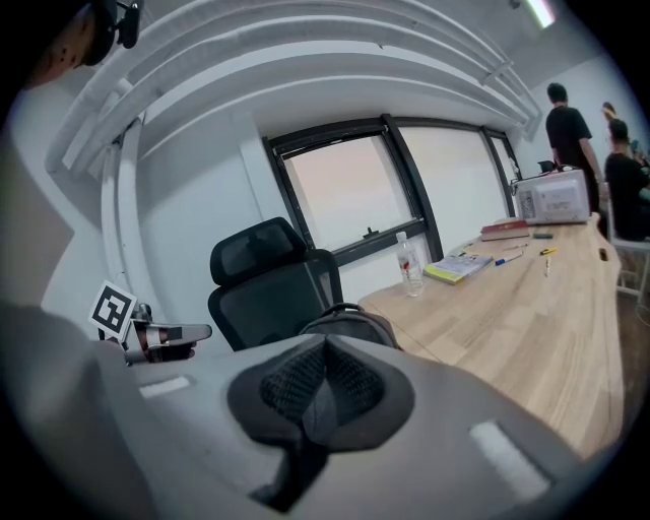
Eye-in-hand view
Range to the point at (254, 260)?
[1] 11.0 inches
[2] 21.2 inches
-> 2
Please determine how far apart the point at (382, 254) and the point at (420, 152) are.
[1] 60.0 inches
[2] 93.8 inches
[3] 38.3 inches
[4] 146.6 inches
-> 3
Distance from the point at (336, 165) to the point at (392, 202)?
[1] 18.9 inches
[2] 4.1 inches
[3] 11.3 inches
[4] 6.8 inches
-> 1
